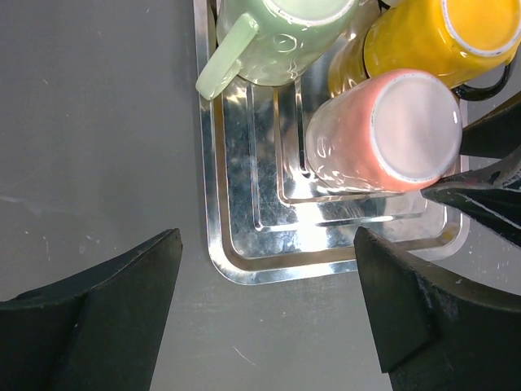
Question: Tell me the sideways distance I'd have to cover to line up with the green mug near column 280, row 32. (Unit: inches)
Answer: 0.3 inches to the right

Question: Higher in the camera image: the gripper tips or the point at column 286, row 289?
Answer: the gripper tips

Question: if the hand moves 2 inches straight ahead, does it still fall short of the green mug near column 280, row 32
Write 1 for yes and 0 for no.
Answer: 1

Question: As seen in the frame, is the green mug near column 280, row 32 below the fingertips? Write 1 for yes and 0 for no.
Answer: 0

